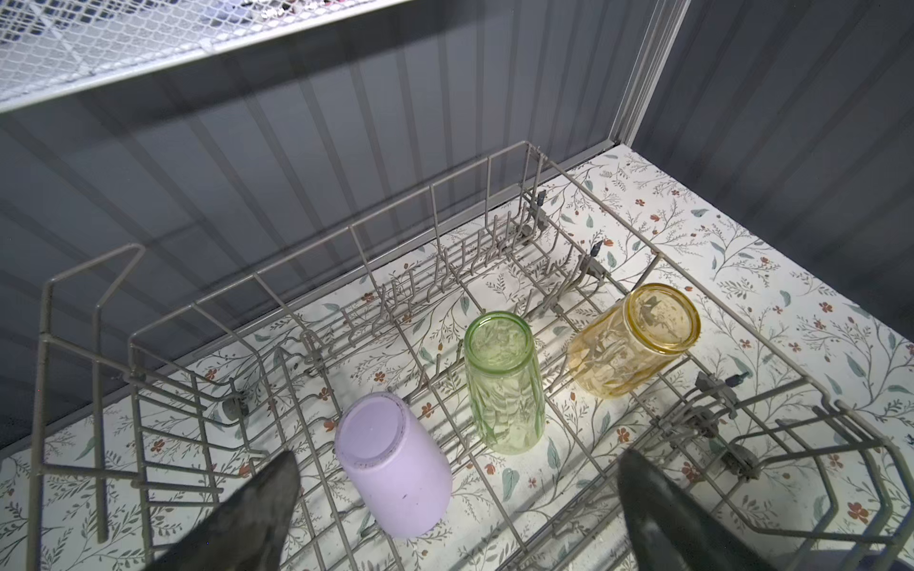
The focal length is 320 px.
Q1. Should someone push the amber tumbler located at (628, 347) rightward, as the camera sees it, to bring it within the gripper's reach?
A1. no

Q2. Always grabbing the leftmost remaining item in view, which of the lilac cup located at (395, 469) or the amber tumbler located at (628, 347) gets picked second?
A2. the amber tumbler

